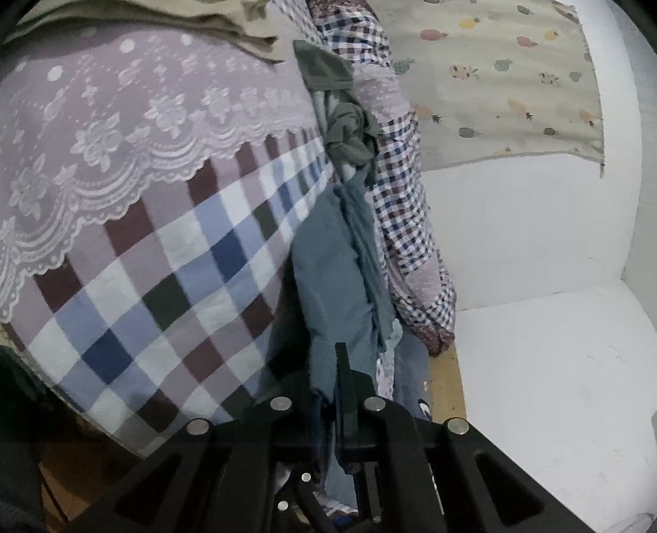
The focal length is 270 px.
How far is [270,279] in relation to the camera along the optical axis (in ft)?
0.64

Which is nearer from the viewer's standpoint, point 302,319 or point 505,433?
point 302,319

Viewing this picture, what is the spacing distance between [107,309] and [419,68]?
1544 millimetres

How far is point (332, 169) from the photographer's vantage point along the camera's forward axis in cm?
47.6

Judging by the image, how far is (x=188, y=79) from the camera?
112 mm

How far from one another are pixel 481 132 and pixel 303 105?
1329 mm

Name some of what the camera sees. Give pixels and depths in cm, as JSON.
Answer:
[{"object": "checked bedspread", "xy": [164, 284], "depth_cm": 12.4}, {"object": "rumpled olive clothes", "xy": [352, 136], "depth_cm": 48.8}]

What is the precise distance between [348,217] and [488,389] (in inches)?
55.63

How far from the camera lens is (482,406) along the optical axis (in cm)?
116.7

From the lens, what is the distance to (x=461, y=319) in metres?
1.77

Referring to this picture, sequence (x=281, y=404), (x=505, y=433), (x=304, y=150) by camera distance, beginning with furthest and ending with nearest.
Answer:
(x=505, y=433)
(x=304, y=150)
(x=281, y=404)

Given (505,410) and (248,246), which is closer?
(248,246)

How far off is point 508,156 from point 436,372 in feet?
4.43

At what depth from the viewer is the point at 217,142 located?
0.469 feet

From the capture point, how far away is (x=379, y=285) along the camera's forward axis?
68.6cm

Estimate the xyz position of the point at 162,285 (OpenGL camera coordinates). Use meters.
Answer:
(-0.088, -0.009, -0.123)

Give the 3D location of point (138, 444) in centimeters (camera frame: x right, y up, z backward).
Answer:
(-11.6, -10.7, -10.4)

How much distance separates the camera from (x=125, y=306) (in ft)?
0.35
